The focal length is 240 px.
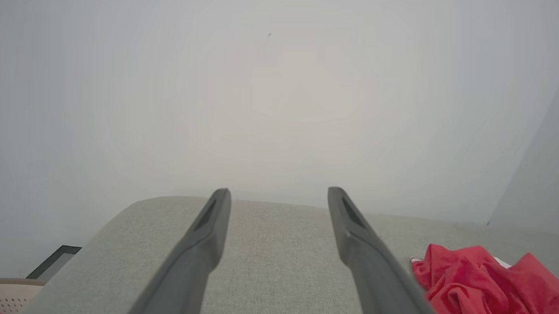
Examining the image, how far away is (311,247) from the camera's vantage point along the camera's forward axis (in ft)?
1.269

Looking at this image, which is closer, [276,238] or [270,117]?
[276,238]

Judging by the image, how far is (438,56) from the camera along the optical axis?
584mm

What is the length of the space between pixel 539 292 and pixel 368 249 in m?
0.340

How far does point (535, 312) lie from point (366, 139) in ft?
1.544

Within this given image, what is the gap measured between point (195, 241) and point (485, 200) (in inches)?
36.73

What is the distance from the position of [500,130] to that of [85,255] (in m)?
0.972

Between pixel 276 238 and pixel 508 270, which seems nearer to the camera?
pixel 508 270

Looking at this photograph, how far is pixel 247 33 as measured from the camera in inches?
22.02

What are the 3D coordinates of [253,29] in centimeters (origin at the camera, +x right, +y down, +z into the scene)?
(-5.8, -28.2, 55.7)

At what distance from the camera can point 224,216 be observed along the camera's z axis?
0.093m

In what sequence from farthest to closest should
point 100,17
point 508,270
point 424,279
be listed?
point 100,17 → point 424,279 → point 508,270

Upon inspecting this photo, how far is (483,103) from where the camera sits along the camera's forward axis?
24.57 inches

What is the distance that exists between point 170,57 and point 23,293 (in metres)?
0.641

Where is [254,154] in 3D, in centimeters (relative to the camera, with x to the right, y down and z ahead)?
(-6.8, -0.6, 65.8)

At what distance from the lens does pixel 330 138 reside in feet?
2.124

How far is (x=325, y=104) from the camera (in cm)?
61.7

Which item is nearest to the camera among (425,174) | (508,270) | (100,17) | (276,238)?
(508,270)

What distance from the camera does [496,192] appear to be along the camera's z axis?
28.10 inches

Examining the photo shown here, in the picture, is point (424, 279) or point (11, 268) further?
point (11, 268)

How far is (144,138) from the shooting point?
640 mm

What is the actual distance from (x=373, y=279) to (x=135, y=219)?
0.482m

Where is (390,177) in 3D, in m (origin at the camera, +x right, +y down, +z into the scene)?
(0.318, 0.060, 0.691)
